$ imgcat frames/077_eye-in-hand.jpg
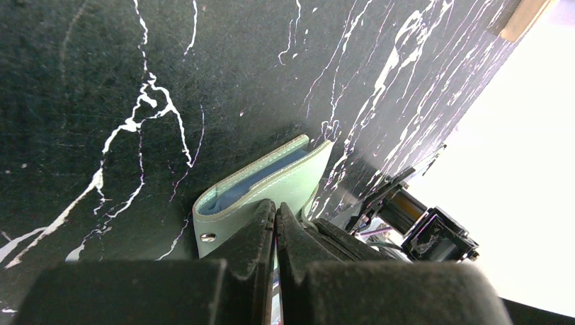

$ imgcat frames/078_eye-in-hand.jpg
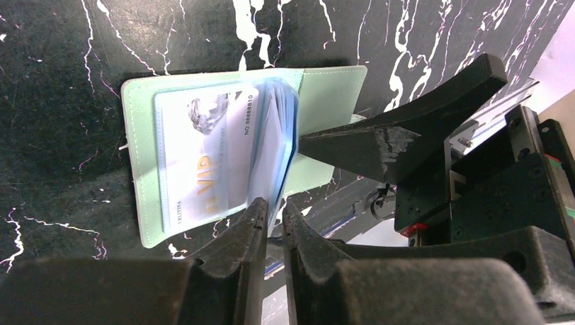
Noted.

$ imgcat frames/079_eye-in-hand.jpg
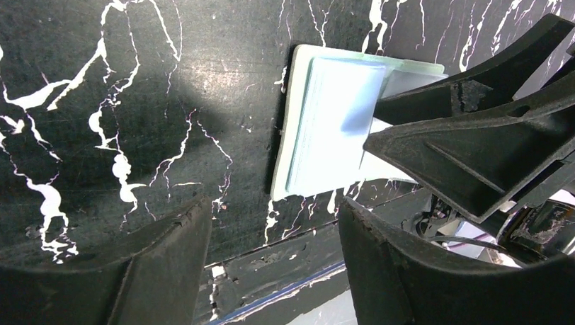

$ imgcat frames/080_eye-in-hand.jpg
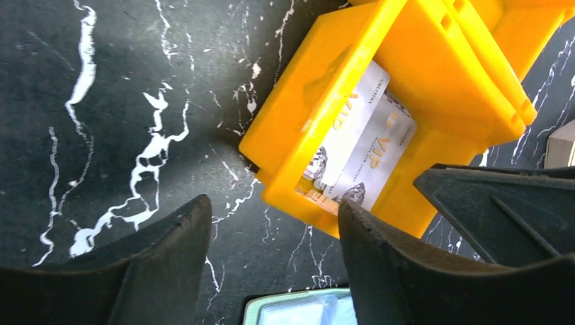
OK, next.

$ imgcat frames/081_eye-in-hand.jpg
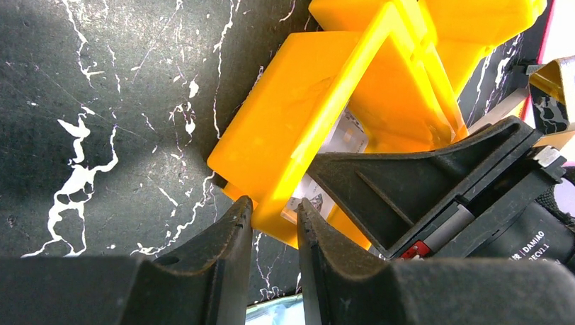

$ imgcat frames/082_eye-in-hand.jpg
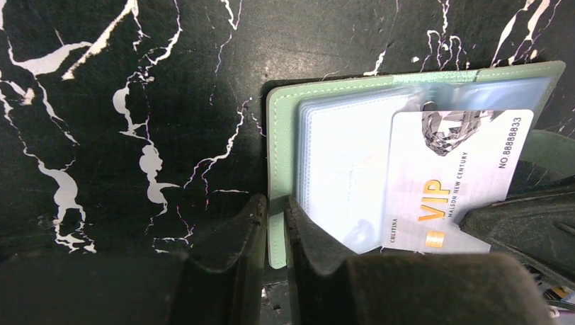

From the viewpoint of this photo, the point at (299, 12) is 110 millimetres away.
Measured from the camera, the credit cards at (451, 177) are 147 millimetres away.
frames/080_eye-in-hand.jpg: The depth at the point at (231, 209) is 212 millimetres.
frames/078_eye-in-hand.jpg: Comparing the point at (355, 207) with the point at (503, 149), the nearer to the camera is the point at (503, 149).
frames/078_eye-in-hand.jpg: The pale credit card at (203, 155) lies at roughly 175 millimetres from the camera.
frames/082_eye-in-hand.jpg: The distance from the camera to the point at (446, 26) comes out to 133 millimetres.
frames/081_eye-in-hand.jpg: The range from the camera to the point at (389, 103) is 200 millimetres.
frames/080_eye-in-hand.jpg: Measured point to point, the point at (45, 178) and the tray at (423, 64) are 218 millimetres apart.
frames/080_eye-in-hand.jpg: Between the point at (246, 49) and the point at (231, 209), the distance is 105 millimetres.
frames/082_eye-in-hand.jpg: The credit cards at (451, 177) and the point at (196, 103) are 121 millimetres apart.
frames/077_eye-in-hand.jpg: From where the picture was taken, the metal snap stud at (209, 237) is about 136 millimetres away.
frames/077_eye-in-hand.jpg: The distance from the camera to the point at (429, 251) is 448 millimetres.
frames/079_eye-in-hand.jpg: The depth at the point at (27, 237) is 140 millimetres.
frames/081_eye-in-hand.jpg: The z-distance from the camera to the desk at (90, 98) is 144 millimetres.
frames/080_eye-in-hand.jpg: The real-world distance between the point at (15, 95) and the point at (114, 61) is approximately 48 millimetres.
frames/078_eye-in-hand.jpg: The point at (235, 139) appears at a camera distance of 183 millimetres.
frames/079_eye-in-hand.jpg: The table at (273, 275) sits 271 millimetres from the camera.
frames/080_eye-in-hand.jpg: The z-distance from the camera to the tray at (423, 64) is 177 millimetres.
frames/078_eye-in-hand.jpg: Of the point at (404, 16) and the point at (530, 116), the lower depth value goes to the point at (530, 116).
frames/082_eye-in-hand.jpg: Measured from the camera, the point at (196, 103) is 115 millimetres away.
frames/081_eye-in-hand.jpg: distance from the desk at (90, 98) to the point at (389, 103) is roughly 170 millimetres
